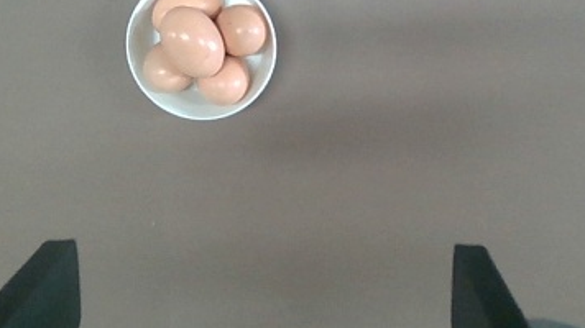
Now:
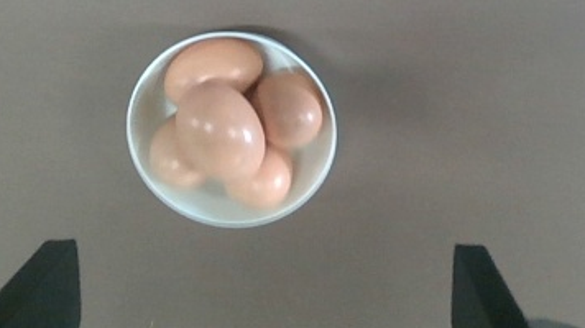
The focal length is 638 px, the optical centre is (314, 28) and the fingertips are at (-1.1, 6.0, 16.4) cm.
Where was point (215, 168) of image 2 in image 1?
[189, 69]
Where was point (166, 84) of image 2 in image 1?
[154, 14]
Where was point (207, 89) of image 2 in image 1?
[182, 9]
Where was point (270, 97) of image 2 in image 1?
[227, 18]
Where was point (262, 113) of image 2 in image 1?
[222, 30]
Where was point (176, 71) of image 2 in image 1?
[160, 4]
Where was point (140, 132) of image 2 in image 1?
[136, 50]
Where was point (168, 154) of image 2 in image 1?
[156, 66]
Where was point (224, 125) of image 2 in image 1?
[195, 36]
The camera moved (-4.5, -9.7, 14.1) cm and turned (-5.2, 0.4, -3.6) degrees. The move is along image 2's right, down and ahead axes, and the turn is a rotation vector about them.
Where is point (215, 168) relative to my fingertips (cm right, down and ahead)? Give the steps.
In image 1: (189, 69)
Lens distortion: small
Corrected for the turn = (189, 69) rotated by (5.2, -0.4, 3.6) degrees = (184, 3)
Shift in y = 3 - 168 = -165 px
Pixels from centre = 3 - 28 = -25 px
Depth = (focal length × move down - pixels from centre × move ahead) / shift = (638 × (-9.7) - (-25) × 14.1) / (-165) = (-6188.6 - (-352.5)) / (-165) = -5836.1 / (-165) = 35.4 cm
Right of the camera = (x - centre x) × depth / focal length = (215 - 314) × 35.4 / 638 = -5.5 cm
Down from the camera = (y - centre y) × depth / focal length = (168 - 28) × 35.4 / 638 = 7.8 cm
From the fingertips = (right, down, depth) - fingertips = (-5.5, 7.8, 35.4) - (-1.1, 6.0, 16.4) = (-4.4, 1.8, 19.0) cm
Between the fingers? no
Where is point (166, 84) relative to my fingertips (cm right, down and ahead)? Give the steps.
In image 1: (154, 14)
Lens distortion: small
Corrected for the turn = (154, 14) rotated by (5.2, -0.4, 3.6) degrees = (151, -55)
Shift in y = -55 - 84 = -139 px
Pixels from centre = -55 - 28 = -83 px
Depth = (focal length × move down - pixels from centre × move ahead) / shift = (638 × (-9.7) - (-83) × 14.1) / (-139) = (-6188.6 - (-1170.3)) / (-139) = -5018.3 / (-139) = 36.1 cm
Right of the camera = (x - centre x) × depth / focal length = (166 - 314) × 36.1 / 638 = -8.4 cm
Down from the camera = (y - centre y) × depth / focal length = (84 - 28) × 36.1 / 638 = 3.2 cm
From the fingertips = (right, down, depth) - fingertips = (-8.4, 3.2, 36.1) - (-1.1, 6.0, 16.4) = (-7.3, -2.8, 19.7) cm
Between the fingers? no
